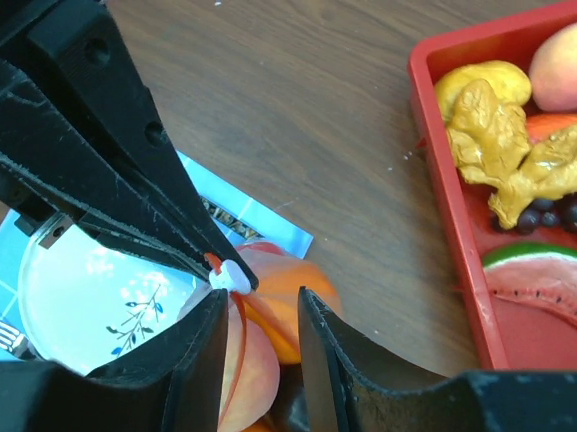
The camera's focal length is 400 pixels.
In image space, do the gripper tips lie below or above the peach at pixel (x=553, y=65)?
Below.
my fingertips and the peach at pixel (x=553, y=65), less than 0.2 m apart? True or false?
False.
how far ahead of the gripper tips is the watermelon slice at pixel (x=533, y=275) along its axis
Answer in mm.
123 mm.
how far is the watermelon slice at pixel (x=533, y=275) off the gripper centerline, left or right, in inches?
Right: 10 in.
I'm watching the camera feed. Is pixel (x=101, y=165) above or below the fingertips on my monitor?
Above.
